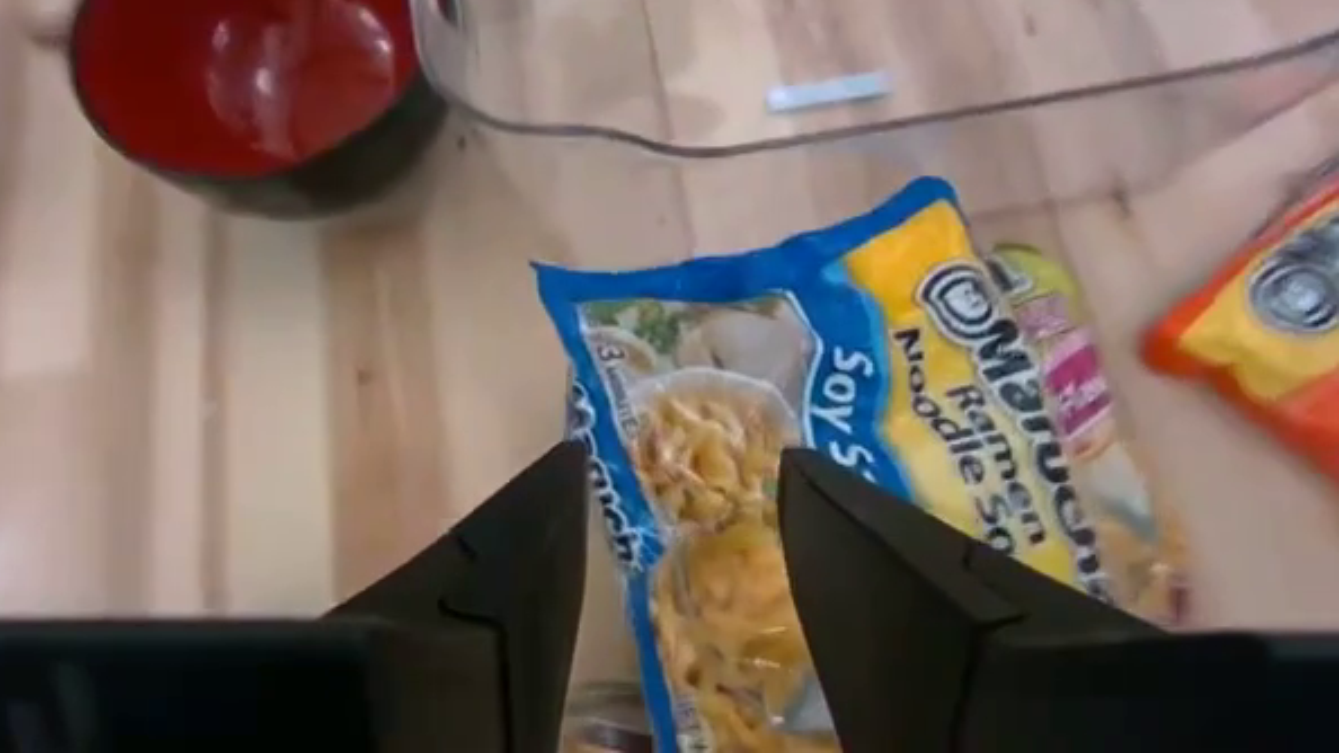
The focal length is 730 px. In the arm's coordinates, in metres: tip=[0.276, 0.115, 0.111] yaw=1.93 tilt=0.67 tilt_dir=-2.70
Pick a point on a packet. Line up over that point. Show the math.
Packet: at (1245, 337)
Spot straight below the gripper: (679, 533)
Offset right in the image ≈ 0.168 m
Offset up in the image ≈ 0.054 m
Image right, in the arm's axes = (cos(yaw), sin(yaw)) = (cos(1.93), sin(1.93)) = (-0.352, 0.936)
Image up, in the arm's axes = (-sin(yaw), cos(yaw)) = (-0.936, -0.352)
Move = offset right * image right + offset up * image up = 0.168 * (-0.352, 0.936) + 0.054 * (-0.936, -0.352) = (-0.110, 0.138) m
Target = tip + move = (0.276, 0.115) + (-0.110, 0.138) = (0.166, 0.253) m
Distance to move = sqrt((-0.110)^2 + 0.138^2) = 0.176 m
Lined up before the move (within 0.02 m)? 0.176 >= 0.02, so no
